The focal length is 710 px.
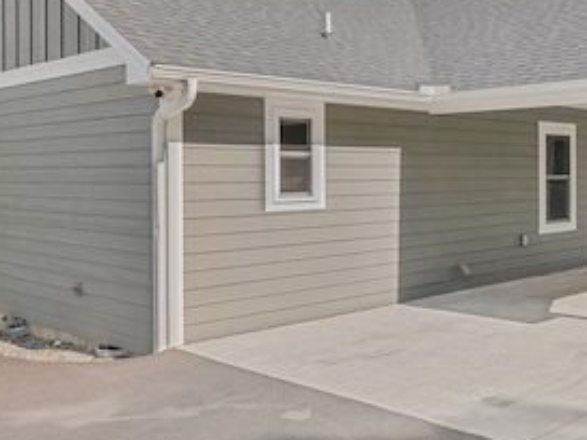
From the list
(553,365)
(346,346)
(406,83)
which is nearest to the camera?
(553,365)

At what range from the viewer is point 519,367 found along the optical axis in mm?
5320

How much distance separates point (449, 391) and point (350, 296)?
9.27 ft

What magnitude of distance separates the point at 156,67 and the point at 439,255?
4289 millimetres

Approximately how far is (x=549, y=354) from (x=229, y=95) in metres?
3.58

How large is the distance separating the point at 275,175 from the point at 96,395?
100 inches

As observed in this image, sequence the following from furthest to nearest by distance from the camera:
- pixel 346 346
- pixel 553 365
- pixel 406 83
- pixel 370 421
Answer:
pixel 406 83 → pixel 346 346 → pixel 553 365 → pixel 370 421

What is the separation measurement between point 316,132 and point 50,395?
336 cm

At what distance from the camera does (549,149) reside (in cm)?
971

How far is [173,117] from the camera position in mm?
6169

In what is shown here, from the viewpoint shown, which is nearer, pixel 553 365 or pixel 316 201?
pixel 553 365

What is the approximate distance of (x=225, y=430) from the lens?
440 centimetres

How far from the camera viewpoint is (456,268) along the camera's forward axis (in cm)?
865

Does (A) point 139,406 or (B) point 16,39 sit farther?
(B) point 16,39

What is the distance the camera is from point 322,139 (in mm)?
7232

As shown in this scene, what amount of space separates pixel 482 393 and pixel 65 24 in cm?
531

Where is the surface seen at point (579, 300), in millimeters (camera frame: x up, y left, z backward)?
(-925, -3265, -7802)

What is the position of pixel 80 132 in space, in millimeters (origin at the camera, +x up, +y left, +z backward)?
(875, 2038, -7185)

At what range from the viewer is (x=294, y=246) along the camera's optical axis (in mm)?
7115

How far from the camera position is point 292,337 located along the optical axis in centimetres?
665

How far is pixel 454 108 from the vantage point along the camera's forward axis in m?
7.86

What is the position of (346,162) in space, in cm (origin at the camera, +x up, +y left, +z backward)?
(61, -58, -746)

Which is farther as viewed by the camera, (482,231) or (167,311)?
(482,231)
